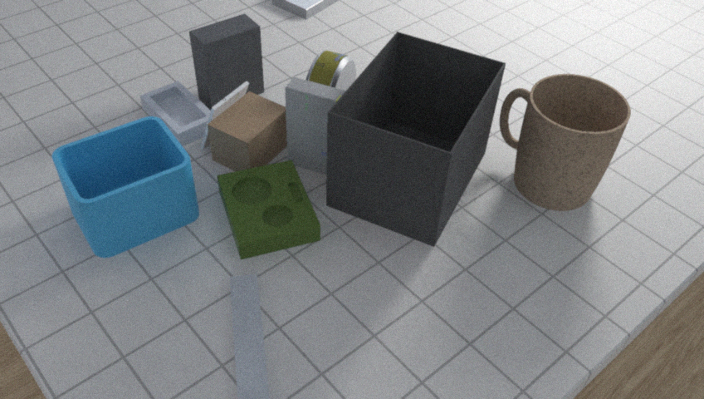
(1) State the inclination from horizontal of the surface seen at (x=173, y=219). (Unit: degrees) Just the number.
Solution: 90
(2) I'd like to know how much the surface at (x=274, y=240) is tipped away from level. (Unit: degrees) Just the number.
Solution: 90
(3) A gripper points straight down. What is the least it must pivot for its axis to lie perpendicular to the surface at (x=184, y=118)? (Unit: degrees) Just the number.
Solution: 0
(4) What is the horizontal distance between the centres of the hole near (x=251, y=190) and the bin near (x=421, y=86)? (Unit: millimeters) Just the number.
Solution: 170
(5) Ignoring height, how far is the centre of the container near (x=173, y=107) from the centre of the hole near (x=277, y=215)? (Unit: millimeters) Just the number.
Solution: 215
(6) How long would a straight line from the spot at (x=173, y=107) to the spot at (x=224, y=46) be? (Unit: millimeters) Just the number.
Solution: 99
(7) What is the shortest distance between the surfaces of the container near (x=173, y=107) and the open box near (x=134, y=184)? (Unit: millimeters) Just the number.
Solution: 40
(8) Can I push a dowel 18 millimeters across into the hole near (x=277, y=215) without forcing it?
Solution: yes
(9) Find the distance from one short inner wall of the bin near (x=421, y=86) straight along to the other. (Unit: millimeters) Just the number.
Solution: 155
